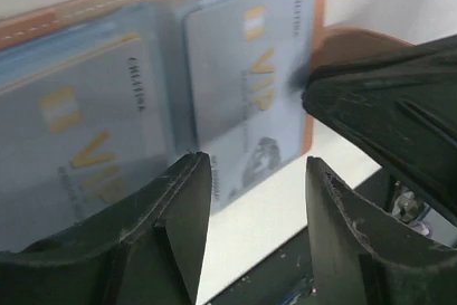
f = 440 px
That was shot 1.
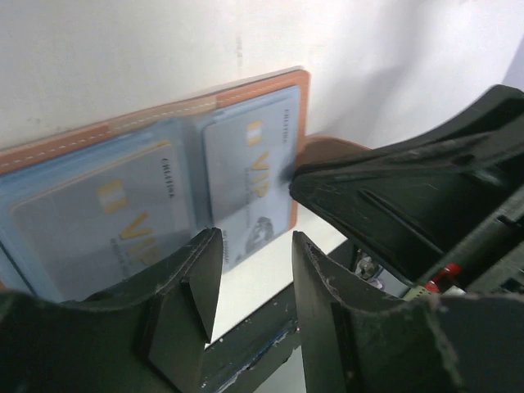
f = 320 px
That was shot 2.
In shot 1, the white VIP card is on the left.
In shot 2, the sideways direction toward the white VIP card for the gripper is left.
